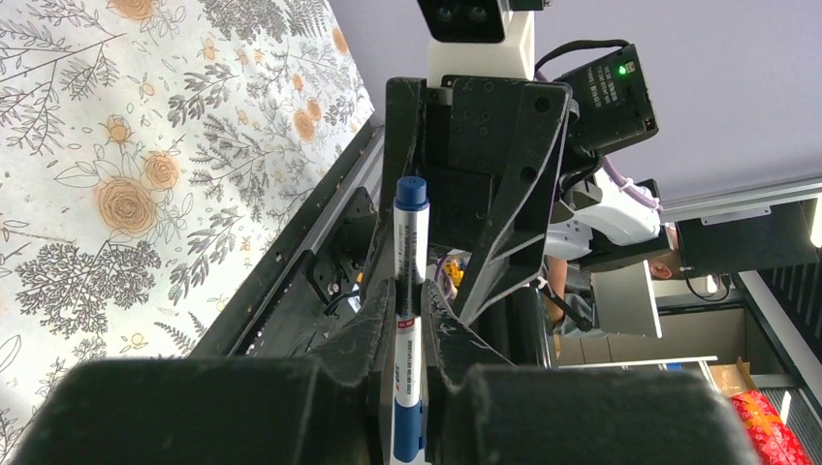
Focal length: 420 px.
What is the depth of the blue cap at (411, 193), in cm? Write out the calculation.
True span: about 1.0 cm
Edges: (411, 176), (411, 210)
Apparent span = 210 - 176 = 34 px
Depth = focal length * true span / apparent span = 420 * 1.0 / 34 = 12.4 cm
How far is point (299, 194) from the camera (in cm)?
47.4
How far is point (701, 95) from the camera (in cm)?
63.8
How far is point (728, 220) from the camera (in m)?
0.84
